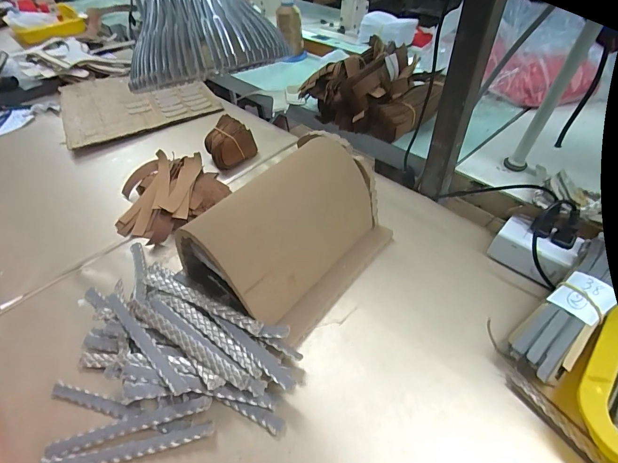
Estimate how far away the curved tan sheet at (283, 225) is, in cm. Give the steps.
Opposite edges: (215, 298), (359, 155)
Real span ≈ 21.2 cm
Span in pixels = sqrt((359 - 215)^2 + (298 - 155)^2) = 203 px
Focal length ≈ 350 px
Distance = focal length * real span / span in pixels = 350 * 21.2 / 203 = 36.6 cm
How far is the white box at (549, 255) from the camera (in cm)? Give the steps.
Opposite edges: (498, 231), (571, 268)
Real span ≈ 9.0 cm
Span in pixels = sqrt((571 - 498)^2 + (268 - 231)^2) = 82 px
Distance = focal length * real span / span in pixels = 350 * 9.0 / 82 = 38.4 cm
